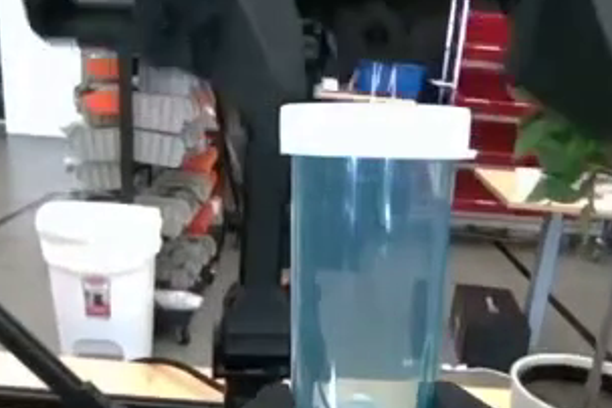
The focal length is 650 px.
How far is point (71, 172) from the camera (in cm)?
274.2
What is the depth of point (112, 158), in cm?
266.4
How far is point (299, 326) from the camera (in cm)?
9.9
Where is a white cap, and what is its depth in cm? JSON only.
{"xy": [326, 130], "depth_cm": 8.7}
